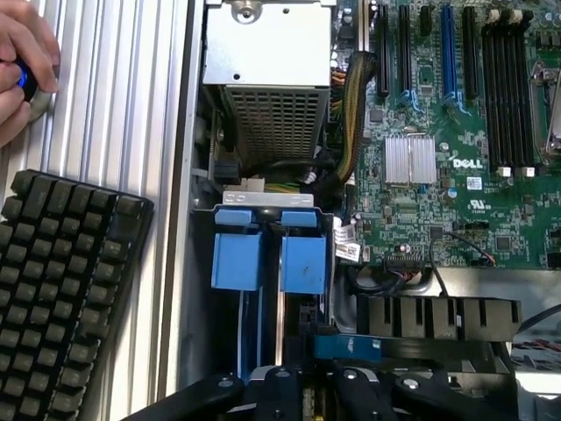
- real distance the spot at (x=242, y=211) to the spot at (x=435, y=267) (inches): 7.1
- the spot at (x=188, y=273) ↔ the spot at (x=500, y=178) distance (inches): 11.3
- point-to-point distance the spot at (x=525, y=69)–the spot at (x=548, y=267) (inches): 7.1
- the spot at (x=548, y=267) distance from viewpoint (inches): 11.5
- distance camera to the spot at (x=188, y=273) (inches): 6.1
